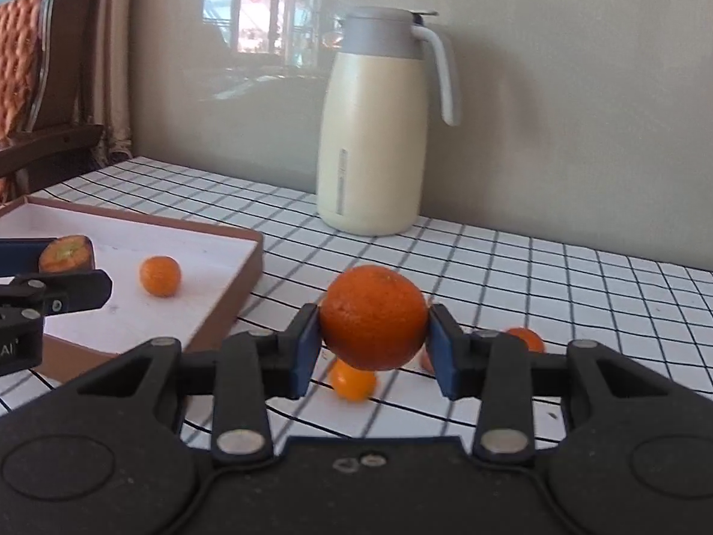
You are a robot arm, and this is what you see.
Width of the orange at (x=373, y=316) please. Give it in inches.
1.3 inches
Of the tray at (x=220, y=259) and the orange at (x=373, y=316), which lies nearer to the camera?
the orange
